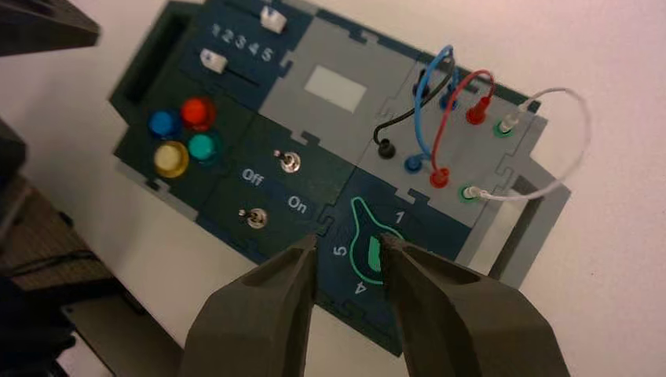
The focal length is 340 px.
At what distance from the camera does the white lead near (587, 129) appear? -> ~31.7 centimetres.
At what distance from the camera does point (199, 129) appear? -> ~29.6 centimetres.
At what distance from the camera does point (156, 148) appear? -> ~30.3 centimetres.
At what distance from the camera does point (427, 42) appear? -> ~35.7 centimetres.
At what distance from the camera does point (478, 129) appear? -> ~25.2 centimetres.
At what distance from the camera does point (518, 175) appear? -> ~24.2 centimetres.
